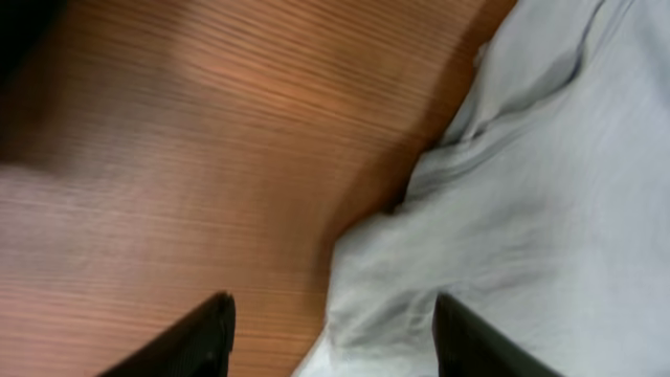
[INFO] closer to viewer point x=523, y=22 vs point x=270, y=288: point x=523, y=22
[INFO] Distance (point x=161, y=159, point x=523, y=22): 16.5cm
[INFO] lens-to-point x=36, y=95 distance: 12.3cm
[INFO] more distant of point x=161, y=159 / point x=388, y=192: point x=388, y=192
